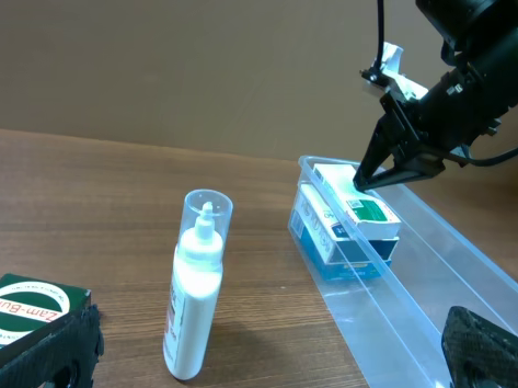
Which way should the wrist camera pan, left or right, to bring the container at x=461, y=296 to the middle of the image?
right
Which way should I slide the picture under the crop box to centre the container at x=461, y=296, left or right?
left
